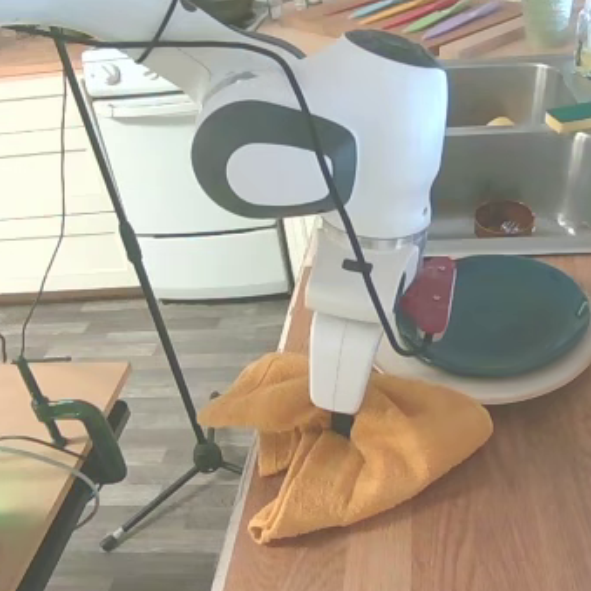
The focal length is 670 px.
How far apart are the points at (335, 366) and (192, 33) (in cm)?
27.1
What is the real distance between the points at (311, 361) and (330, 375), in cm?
1.7
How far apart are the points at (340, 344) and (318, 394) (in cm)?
4.7
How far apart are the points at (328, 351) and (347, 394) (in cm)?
3.7
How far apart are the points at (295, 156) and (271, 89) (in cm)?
4.8
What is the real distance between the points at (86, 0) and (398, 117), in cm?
23.2
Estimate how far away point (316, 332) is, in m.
0.480
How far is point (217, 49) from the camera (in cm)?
52.2
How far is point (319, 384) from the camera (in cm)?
49.2
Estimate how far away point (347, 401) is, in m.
0.493
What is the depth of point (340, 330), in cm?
47.8
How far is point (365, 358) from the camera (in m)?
0.476
